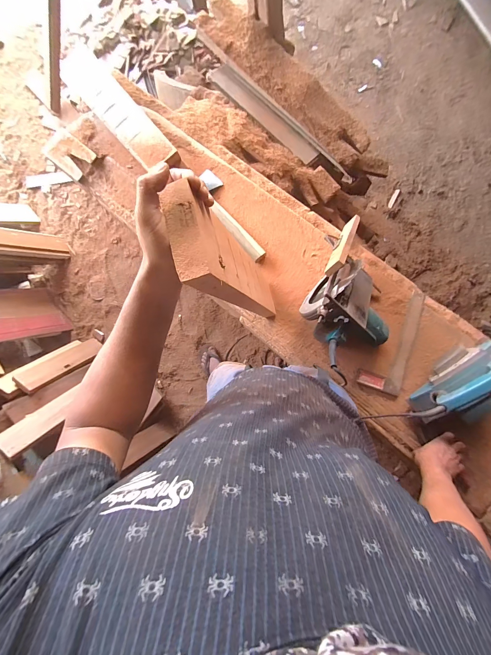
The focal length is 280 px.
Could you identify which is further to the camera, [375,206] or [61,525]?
[375,206]

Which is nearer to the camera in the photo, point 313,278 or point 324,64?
point 313,278

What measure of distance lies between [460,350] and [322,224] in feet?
1.72

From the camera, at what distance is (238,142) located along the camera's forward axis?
0.99m

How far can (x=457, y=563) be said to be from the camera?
0.21 meters

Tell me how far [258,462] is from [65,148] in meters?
1.29

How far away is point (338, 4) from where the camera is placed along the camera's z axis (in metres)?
1.70

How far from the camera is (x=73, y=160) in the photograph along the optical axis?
3.325 ft

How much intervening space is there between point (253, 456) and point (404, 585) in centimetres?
13.2

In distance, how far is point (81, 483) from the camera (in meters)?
0.25

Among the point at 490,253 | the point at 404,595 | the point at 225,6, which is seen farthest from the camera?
the point at 490,253

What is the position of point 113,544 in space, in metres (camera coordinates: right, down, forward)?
(-0.085, 0.140, 0.178)

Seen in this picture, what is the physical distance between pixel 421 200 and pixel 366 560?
6.412 feet

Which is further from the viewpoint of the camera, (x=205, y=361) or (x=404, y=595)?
(x=205, y=361)

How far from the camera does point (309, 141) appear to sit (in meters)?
1.03

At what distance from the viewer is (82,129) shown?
1.03m

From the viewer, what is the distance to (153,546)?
0.18 m

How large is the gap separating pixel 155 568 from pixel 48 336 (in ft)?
6.22

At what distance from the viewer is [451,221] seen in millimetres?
1583

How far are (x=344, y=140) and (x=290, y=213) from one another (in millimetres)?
432

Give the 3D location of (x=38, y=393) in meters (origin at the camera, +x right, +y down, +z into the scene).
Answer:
(-0.966, 0.306, 1.289)

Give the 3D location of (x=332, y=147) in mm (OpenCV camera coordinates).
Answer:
(325, -671, 1035)

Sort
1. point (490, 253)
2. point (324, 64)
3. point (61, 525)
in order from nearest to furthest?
point (61, 525) → point (490, 253) → point (324, 64)
